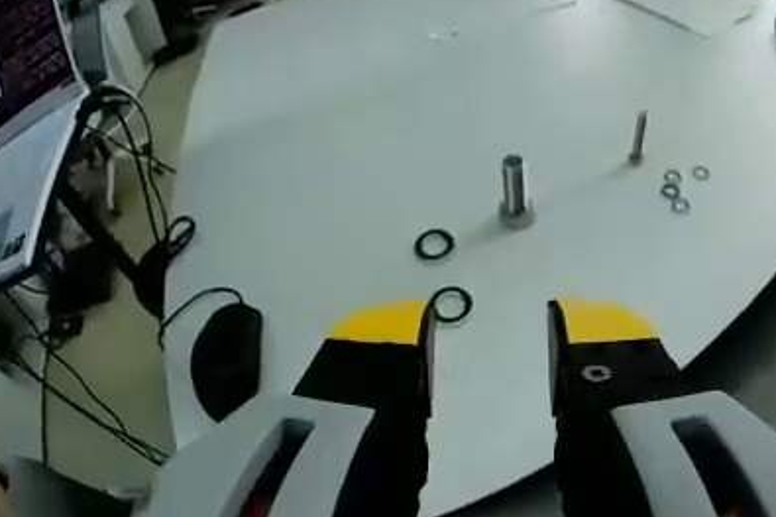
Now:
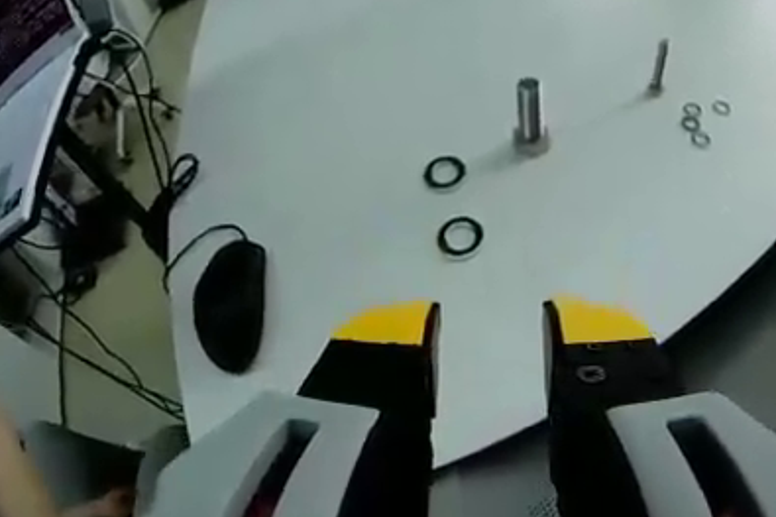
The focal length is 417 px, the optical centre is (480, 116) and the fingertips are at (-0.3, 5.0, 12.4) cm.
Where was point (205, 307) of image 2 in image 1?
[202, 366]
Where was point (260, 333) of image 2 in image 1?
[256, 390]
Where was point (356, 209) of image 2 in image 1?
[349, 278]
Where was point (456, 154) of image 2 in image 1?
[445, 227]
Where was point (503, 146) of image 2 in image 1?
[490, 219]
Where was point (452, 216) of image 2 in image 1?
[442, 286]
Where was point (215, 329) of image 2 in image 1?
[213, 387]
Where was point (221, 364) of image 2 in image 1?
[217, 417]
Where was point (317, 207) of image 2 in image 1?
[311, 274]
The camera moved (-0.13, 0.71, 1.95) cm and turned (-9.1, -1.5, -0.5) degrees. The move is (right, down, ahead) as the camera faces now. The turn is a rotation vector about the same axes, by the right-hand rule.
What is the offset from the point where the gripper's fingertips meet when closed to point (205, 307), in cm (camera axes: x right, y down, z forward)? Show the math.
Match in image 1: (202, 366)
Lens distortion: too large to triangulate
Depth ~ 24.5 cm
Right of the camera ~ -21.4 cm
Down from the camera ~ 14.8 cm
Offset = (right, down, depth) - fingertips = (-21.4, 14.8, 24.5) - (-0.3, 5.0, 12.4) = (-21.1, 9.8, 12.1) cm
Between the fingers? no
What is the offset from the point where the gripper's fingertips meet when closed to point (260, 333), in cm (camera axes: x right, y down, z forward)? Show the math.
Match in image 1: (256, 390)
Lens distortion: too large to triangulate
Depth ~ 25.5 cm
Right of the camera ~ -16.9 cm
Down from the camera ~ 16.6 cm
Offset = (right, down, depth) - fingertips = (-16.9, 16.6, 25.5) - (-0.3, 5.0, 12.4) = (-16.6, 11.6, 13.1) cm
Between the fingers? no
